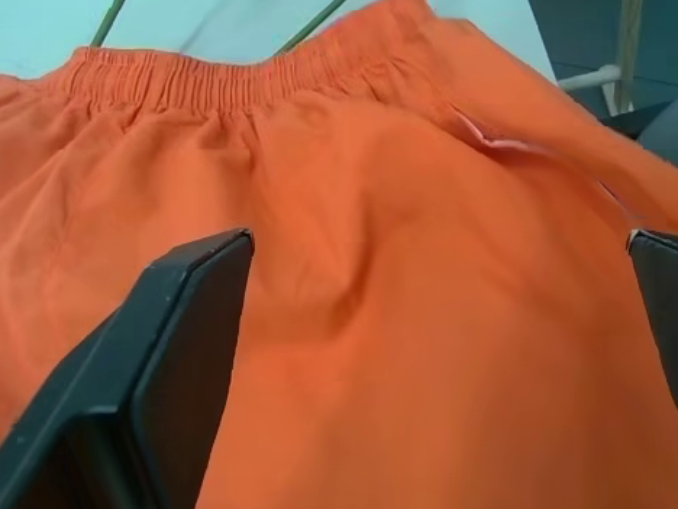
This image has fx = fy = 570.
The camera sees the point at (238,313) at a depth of 9.9cm.
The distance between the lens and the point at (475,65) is 20.0cm.
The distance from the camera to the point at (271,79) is 25.0cm.
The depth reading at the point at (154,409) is 6.8cm.
